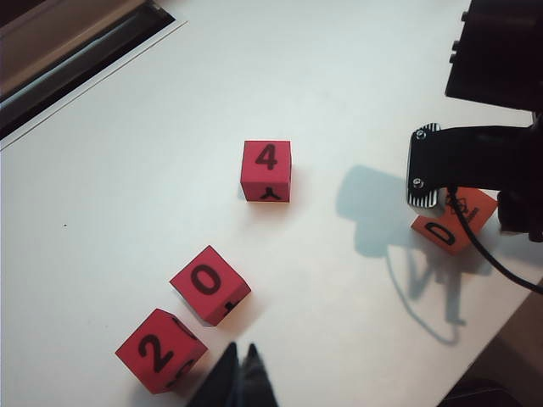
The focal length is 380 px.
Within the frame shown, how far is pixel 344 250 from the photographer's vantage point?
411mm

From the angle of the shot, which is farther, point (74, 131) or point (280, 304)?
point (74, 131)

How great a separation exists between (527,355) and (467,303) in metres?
0.87

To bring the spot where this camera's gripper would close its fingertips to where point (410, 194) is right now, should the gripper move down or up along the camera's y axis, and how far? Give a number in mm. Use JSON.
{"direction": "up", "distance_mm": 45}

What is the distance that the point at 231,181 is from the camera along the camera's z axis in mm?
452

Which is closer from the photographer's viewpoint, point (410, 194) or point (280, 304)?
point (410, 194)

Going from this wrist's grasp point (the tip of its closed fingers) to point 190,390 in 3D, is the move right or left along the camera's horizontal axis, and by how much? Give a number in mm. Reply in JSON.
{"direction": "left", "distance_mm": 74}

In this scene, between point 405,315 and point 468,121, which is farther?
point 468,121

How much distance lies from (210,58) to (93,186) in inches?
9.00

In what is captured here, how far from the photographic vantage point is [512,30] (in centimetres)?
18.4

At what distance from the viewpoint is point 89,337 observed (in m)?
0.39

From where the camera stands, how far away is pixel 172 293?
40.4cm

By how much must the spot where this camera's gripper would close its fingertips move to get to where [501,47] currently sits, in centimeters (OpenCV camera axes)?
(11.8, -11.5, 9.4)

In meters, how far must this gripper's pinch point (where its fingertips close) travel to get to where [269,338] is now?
0.30

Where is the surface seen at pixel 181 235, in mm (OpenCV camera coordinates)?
(-108, 34, 429)

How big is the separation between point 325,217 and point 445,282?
0.455ft

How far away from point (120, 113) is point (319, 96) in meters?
0.26

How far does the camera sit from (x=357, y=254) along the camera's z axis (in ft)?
1.34

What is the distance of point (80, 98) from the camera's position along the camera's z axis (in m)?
0.52

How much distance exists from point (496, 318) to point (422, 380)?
3.75 inches

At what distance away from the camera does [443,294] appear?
387 millimetres

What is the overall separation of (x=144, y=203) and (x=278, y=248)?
165 millimetres

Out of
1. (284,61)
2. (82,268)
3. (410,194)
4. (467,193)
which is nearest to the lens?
(410,194)

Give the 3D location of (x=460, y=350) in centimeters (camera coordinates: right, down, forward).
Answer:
(17.1, 13.8, 36.6)

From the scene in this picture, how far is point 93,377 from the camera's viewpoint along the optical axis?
0.38 meters

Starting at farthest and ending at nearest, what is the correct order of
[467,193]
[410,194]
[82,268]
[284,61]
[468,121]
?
[284,61]
[468,121]
[82,268]
[467,193]
[410,194]

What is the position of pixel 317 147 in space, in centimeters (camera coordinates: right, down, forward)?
(4.7, -6.9, 46.4)
